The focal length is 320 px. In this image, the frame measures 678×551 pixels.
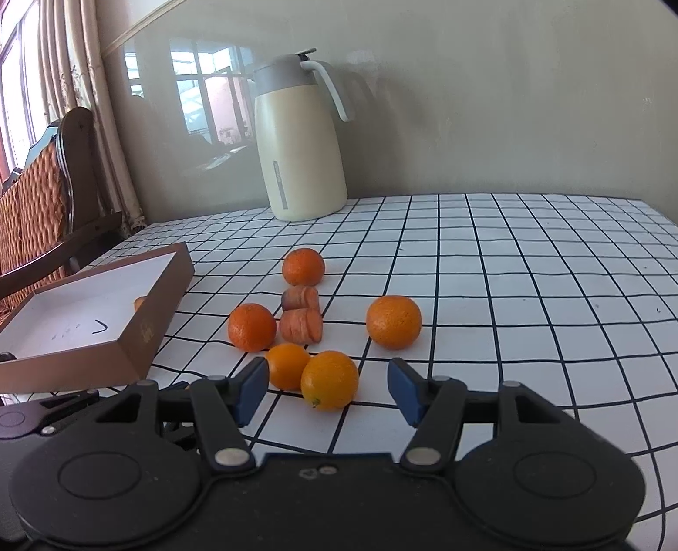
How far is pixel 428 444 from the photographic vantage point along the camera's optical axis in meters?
0.060

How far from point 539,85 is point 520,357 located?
49.3cm

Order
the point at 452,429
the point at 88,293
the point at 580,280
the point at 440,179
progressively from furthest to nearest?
the point at 440,179 > the point at 88,293 > the point at 580,280 > the point at 452,429

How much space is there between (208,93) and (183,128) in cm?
11.2

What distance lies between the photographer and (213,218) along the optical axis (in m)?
0.650

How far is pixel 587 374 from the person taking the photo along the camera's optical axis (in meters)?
0.159

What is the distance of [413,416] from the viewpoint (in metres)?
0.092

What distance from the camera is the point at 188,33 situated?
20.50 inches

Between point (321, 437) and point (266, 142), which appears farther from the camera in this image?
point (266, 142)

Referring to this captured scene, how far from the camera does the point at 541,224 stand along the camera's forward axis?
36.9 centimetres

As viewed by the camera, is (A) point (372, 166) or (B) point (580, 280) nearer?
(B) point (580, 280)

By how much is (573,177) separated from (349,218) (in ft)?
1.386

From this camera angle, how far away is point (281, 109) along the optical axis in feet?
1.443

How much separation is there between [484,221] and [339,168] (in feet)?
0.803

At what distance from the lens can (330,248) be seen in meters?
0.405

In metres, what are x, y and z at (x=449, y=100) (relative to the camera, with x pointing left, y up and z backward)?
(-0.189, 0.300, -0.477)

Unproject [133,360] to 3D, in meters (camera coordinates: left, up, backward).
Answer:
(0.166, -0.067, -0.218)
